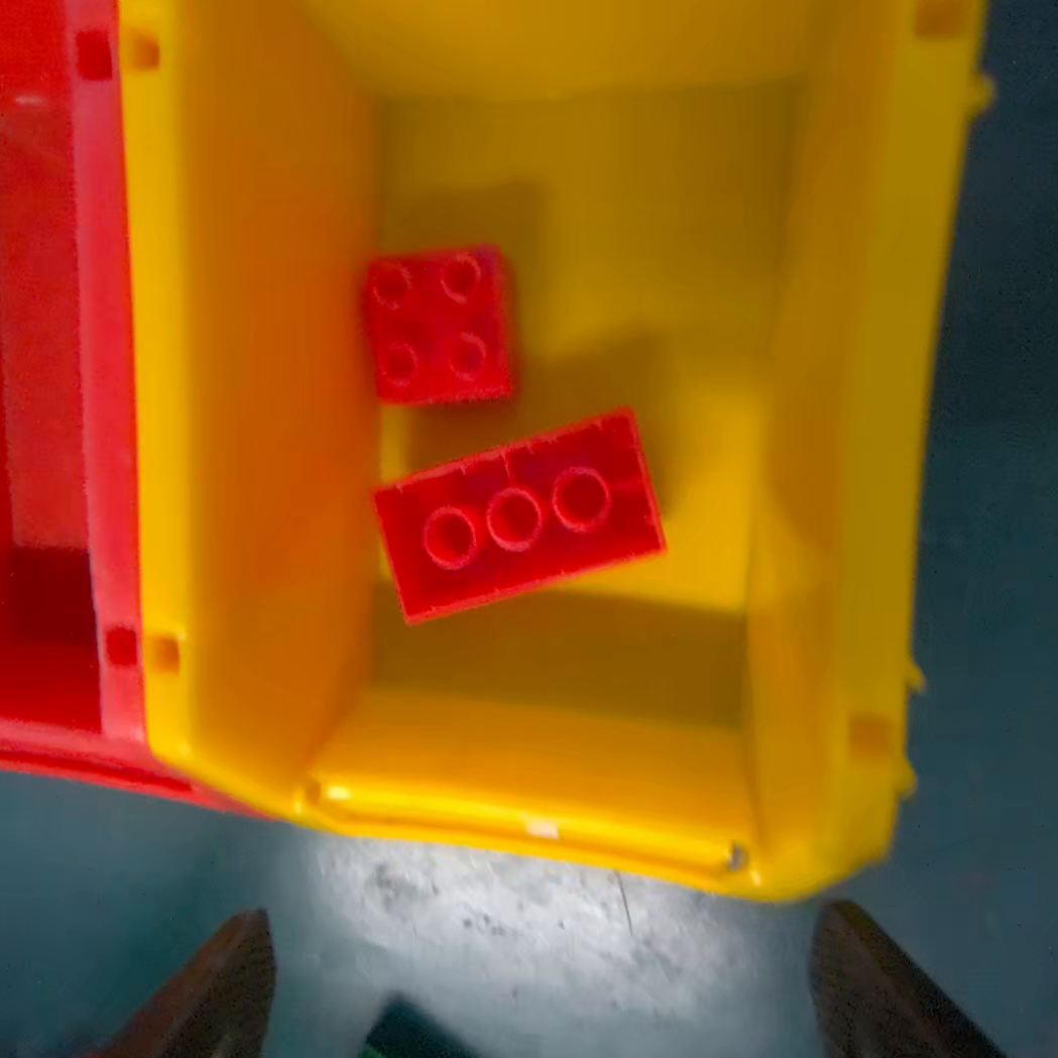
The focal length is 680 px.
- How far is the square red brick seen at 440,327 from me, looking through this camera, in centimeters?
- 15.2 cm.
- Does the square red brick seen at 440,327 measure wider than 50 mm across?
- No.
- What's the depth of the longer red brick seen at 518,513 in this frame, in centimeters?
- 15.3 cm.
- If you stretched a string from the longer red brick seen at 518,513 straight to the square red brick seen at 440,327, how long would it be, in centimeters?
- 4.3 cm.
